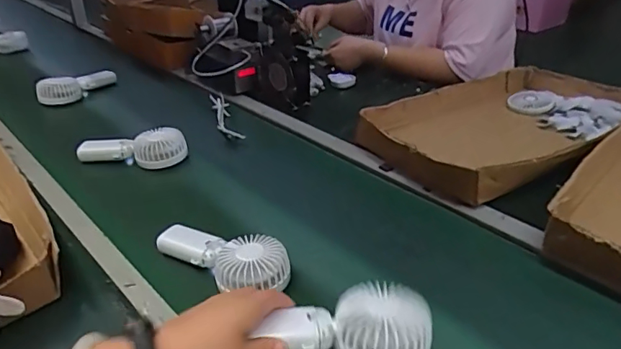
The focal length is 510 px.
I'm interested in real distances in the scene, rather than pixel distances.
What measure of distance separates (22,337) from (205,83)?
0.649 m

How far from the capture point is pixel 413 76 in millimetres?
1198

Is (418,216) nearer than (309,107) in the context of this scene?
Yes

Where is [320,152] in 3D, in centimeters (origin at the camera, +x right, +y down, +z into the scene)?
(1.8, -4.0, 92.5)

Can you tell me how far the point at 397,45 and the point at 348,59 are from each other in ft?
0.447

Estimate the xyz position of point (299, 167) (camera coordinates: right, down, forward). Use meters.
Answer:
(-0.020, -0.012, 0.927)

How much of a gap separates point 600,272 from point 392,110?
1.593ft

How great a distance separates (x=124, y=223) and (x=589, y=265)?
2.856 feet

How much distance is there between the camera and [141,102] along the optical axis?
1.077 meters

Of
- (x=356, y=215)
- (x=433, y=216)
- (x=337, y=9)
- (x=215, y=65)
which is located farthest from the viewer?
(x=337, y=9)

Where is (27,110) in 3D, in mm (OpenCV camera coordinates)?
(-589, -132, 1060)

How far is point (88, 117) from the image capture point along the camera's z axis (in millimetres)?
1006

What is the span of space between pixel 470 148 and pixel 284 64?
15.94 inches

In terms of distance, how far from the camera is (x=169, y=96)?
3.485 ft

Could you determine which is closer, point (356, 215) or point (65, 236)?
point (65, 236)

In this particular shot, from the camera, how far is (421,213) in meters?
0.770

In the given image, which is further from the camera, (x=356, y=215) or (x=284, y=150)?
(x=284, y=150)

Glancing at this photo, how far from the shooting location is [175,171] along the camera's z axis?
2.808ft

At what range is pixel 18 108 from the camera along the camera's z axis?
3.532ft

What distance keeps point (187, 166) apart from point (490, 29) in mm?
754

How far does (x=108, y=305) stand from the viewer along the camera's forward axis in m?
0.573

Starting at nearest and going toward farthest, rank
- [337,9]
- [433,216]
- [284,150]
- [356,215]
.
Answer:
[433,216]
[356,215]
[284,150]
[337,9]

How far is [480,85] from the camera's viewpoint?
42.83 inches
